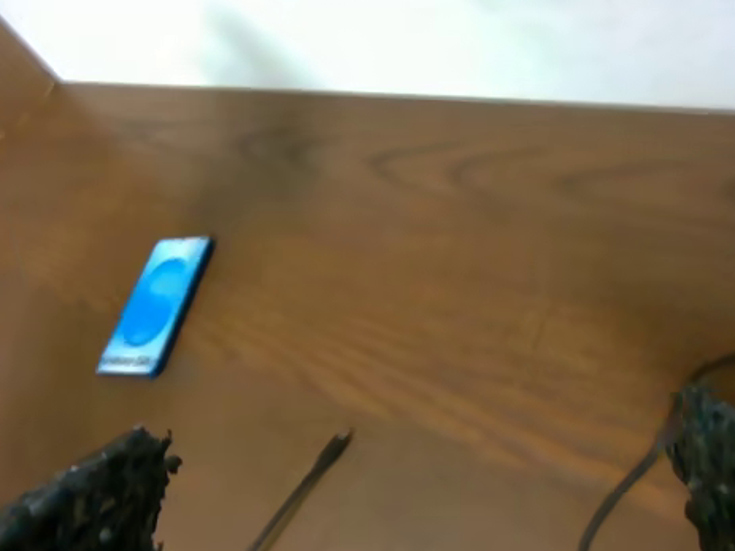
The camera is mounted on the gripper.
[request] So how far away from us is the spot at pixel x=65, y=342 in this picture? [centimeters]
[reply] About 55.2 cm.
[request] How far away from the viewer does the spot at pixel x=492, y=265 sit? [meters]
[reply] About 0.429 m.
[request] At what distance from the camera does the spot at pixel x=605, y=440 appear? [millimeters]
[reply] The camera is 327 mm from the spot at pixel x=605, y=440.
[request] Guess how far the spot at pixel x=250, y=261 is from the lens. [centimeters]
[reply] 52.9 cm.
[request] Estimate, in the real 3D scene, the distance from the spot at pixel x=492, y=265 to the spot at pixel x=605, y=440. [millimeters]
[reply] ~162 mm
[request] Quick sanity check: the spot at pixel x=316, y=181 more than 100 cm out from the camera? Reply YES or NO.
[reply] NO
